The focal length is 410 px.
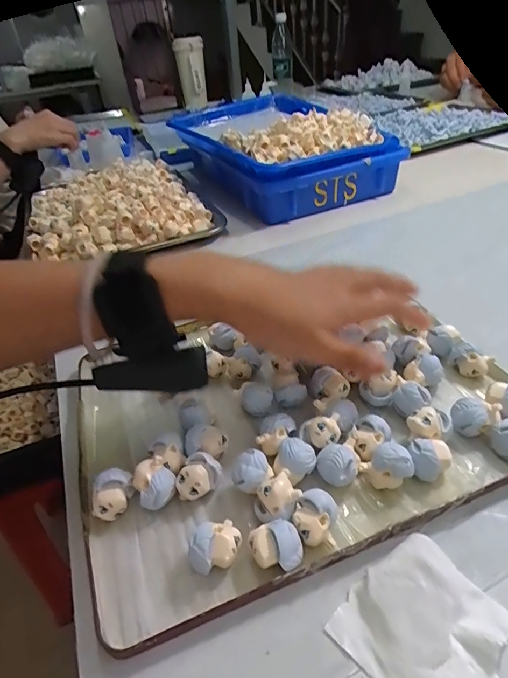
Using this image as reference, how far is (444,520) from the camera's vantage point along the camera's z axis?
0.231 metres

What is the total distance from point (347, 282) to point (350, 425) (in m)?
0.098

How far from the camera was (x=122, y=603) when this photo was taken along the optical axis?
20.9 centimetres

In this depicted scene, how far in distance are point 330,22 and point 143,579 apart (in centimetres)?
288.4

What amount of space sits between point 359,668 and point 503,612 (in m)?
0.073

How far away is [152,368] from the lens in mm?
263

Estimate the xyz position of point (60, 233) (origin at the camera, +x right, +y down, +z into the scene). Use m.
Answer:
(-0.250, -0.136, 0.530)

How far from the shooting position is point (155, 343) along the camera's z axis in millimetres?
255

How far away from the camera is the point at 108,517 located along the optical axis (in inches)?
9.47

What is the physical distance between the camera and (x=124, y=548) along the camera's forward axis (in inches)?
9.11

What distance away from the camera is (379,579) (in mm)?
200

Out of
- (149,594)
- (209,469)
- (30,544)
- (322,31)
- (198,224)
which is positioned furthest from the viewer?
(322,31)

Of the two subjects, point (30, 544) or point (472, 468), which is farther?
point (30, 544)

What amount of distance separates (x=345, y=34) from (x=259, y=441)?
7.692 feet

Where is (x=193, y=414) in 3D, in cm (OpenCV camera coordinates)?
(-4.1, 5.1, 27.6)

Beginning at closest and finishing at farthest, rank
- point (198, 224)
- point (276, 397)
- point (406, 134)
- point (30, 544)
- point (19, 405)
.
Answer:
point (276, 397)
point (198, 224)
point (19, 405)
point (406, 134)
point (30, 544)

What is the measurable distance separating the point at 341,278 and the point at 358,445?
112 mm

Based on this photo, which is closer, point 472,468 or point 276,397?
point 472,468

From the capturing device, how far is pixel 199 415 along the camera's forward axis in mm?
277

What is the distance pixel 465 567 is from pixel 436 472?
48mm

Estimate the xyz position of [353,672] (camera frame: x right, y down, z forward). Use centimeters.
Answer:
(4.4, 14.9, 18.3)

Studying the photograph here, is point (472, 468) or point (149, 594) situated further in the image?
point (472, 468)

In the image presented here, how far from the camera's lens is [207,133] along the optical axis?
2.646ft
